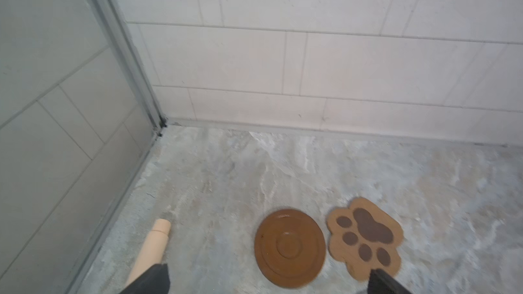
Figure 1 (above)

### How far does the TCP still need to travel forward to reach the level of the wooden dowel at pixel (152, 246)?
Around 163 millimeters forward.

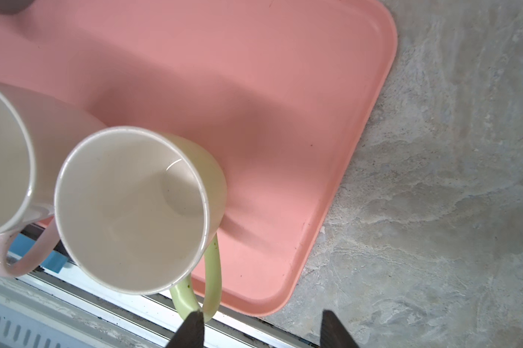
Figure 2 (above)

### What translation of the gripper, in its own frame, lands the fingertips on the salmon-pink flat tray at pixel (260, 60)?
Shift 6 millimeters to the right, 80 millimeters up and 173 millimeters forward.

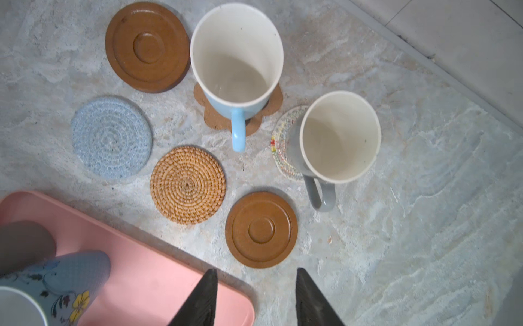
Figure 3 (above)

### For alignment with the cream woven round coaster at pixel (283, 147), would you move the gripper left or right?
Easy: right.

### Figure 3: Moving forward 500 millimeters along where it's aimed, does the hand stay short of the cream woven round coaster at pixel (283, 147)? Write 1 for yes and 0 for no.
0

